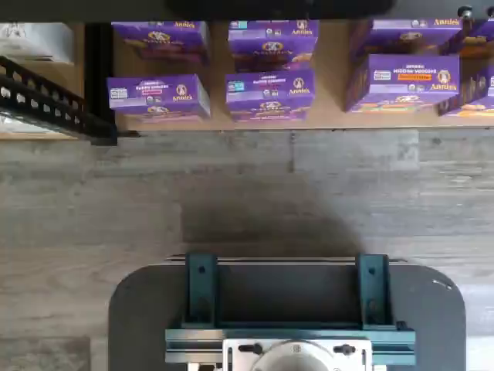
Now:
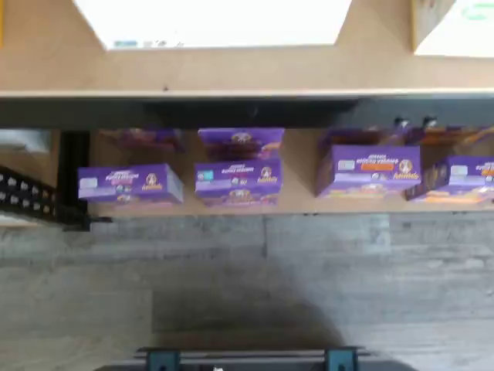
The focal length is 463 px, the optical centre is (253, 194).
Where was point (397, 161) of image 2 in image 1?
[435, 71]
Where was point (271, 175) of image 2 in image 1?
[303, 87]
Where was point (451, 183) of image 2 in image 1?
[490, 95]
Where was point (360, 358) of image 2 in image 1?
[390, 263]
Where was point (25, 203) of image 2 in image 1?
[57, 113]
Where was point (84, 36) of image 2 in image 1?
out of view
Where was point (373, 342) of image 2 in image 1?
[397, 254]
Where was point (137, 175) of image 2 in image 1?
[167, 86]
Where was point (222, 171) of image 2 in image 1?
[254, 82]
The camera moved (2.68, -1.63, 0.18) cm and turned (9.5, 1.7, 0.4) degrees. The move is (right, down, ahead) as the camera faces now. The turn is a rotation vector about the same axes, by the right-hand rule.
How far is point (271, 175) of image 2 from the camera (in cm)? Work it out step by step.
In image 1: (303, 87)
Lens distortion: small
Without the rotation = (303, 87) rotated by (-9.5, -1.7, -0.4) degrees = (288, 165)
Parallax in x = 288 - 271 = 17 px
Pixels from centre = 288 - 253 = 35 px
Depth = (focal length * move right - pixels from centre * move ahead) / parallax = (463 * 2.68 - 35 * 0.18) / 17 = (1240.84 - 6.3) / 17 = 1234.54 / 17 = 72.6 cm
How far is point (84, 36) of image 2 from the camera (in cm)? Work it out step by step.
In image 1: out of view, so can't triangulate
Depth ≈ 29.2 cm
